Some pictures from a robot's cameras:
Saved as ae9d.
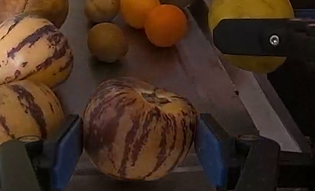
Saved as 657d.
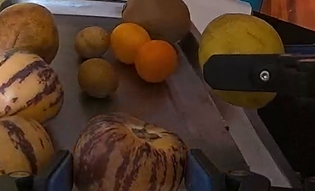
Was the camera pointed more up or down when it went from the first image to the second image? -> up
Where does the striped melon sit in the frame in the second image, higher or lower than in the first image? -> lower
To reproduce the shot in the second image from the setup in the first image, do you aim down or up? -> up
